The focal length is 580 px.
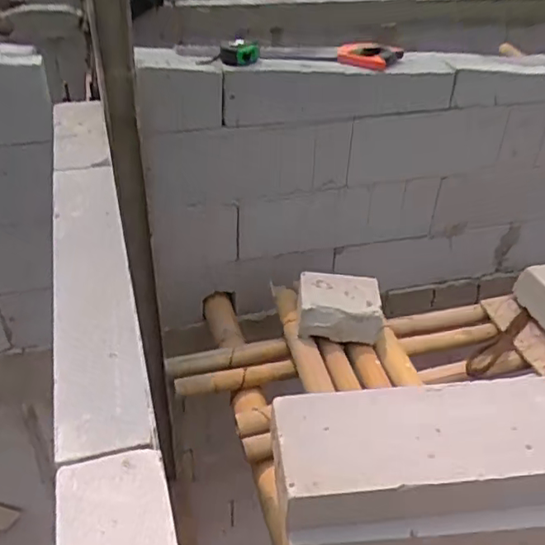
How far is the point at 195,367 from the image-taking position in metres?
1.43

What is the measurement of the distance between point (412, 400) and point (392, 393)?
3.6 centimetres

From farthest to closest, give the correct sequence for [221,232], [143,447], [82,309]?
1. [221,232]
2. [82,309]
3. [143,447]

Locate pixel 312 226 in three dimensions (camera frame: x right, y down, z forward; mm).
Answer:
(111, -128, 1617)

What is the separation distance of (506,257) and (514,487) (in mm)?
1107

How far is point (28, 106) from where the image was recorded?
50.90 inches

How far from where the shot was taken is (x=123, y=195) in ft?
4.64

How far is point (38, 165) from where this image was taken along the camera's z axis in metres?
1.23

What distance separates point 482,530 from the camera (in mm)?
980

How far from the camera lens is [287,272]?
169.6 centimetres

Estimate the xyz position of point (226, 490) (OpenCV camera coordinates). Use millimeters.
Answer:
(-175, 834, 2217)

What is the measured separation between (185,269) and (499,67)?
3.280 ft

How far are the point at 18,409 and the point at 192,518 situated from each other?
2.817 ft

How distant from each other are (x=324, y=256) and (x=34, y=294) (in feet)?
2.63

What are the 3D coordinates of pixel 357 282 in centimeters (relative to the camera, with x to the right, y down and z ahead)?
(20.9, 2.5, 143.4)

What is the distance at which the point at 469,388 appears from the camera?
1.06 meters

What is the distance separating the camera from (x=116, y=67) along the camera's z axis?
47.69 inches

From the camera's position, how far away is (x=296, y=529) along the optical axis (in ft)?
3.02

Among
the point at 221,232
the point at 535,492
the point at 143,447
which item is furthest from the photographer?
the point at 221,232

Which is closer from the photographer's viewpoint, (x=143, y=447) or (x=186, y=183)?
(x=143, y=447)

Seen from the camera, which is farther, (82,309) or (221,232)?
(221,232)

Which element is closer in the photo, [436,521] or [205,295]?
[436,521]

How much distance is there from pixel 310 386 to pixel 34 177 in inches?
31.53
